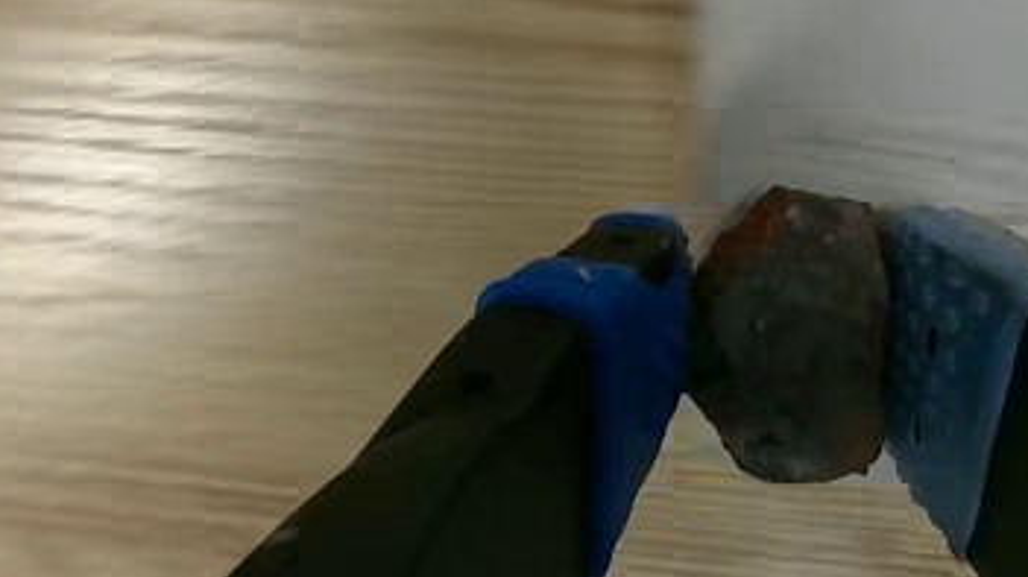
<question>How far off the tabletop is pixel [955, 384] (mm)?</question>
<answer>19 millimetres</answer>
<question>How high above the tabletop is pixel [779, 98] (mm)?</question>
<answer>0 millimetres</answer>
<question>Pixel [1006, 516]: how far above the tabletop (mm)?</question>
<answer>30 millimetres</answer>
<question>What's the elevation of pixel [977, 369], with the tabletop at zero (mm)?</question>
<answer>21 millimetres</answer>
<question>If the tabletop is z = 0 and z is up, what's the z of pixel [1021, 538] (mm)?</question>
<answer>32 millimetres</answer>
